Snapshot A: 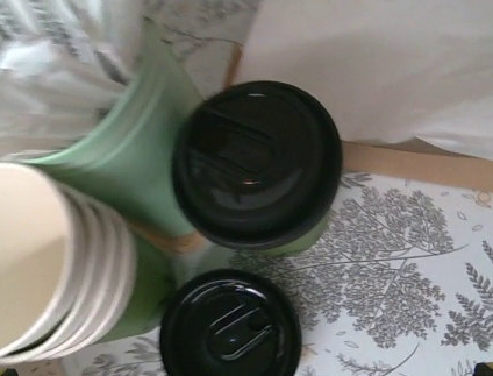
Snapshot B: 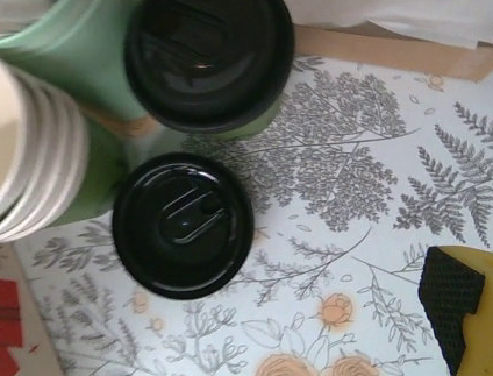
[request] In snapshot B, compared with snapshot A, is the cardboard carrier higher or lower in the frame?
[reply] higher
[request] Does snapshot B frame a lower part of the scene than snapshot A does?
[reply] yes
